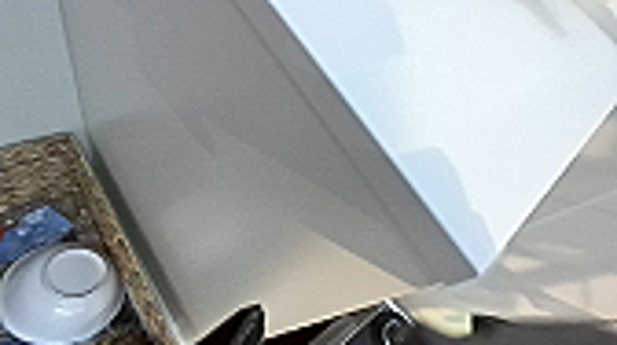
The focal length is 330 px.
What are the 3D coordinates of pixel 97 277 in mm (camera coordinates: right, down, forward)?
(-343, 159, 545)

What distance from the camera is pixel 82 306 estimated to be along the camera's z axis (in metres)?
0.529

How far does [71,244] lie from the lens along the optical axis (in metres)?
0.566

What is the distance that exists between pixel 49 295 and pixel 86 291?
5.0cm

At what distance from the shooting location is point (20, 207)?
0.594 metres

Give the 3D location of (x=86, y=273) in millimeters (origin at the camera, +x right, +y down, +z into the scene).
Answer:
(-359, 152, 541)

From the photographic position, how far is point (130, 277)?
1.811 feet

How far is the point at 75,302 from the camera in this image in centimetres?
52.4

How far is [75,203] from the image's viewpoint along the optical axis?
24.45 inches

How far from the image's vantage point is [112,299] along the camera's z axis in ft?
1.833

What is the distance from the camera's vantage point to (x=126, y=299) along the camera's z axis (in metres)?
0.592

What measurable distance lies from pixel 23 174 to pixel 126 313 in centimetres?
30.7

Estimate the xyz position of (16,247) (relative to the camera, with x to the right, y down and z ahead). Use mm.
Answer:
(-503, 116, 572)

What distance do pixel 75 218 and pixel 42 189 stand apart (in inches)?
3.01

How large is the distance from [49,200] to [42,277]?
161mm

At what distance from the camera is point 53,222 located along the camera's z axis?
1.960 ft
